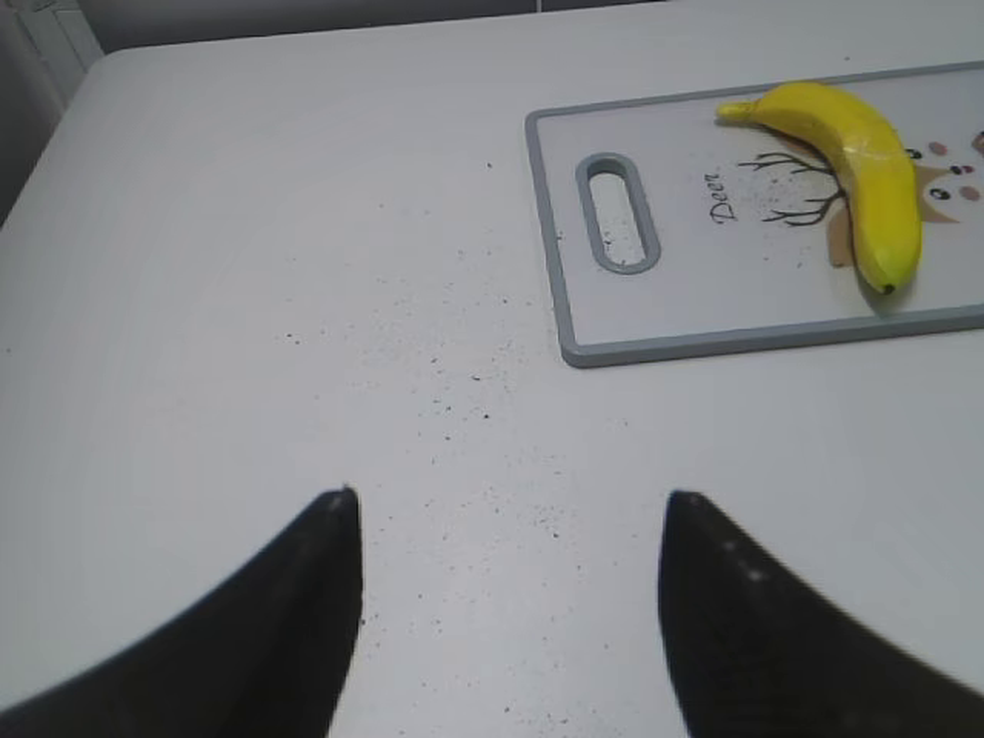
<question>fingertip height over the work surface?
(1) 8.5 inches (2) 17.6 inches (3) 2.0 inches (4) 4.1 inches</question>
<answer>(1)</answer>
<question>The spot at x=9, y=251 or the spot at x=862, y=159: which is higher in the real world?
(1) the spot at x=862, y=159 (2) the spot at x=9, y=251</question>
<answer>(1)</answer>
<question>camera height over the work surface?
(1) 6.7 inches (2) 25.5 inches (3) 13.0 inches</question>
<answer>(3)</answer>
